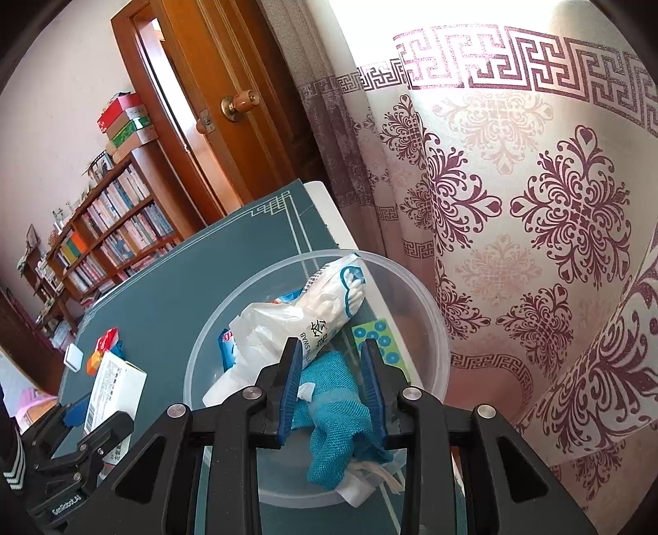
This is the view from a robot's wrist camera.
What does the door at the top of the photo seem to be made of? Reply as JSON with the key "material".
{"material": "wood"}
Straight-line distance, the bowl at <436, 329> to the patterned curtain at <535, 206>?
Somewhere around 14 cm.
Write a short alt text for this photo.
Robot gripper over a tub of household items
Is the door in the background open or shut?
The door is standing open.
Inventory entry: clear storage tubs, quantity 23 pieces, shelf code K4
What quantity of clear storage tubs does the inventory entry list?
23 pieces
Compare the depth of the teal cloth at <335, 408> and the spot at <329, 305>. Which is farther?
The spot at <329, 305> sits farther back.
